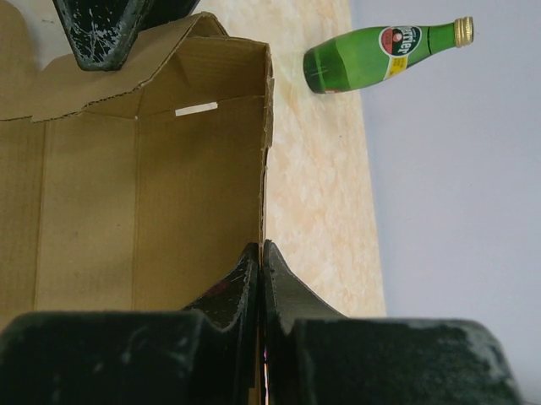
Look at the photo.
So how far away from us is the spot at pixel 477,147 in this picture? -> 52.6 cm
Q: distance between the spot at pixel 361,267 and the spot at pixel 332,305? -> 12.7 cm
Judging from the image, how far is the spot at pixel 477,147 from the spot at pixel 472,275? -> 22.7 cm
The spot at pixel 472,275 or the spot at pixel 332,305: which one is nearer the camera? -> The spot at pixel 332,305
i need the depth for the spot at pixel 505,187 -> 51.8 cm
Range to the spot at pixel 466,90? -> 51.4 cm
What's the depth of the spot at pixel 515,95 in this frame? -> 48.0 cm
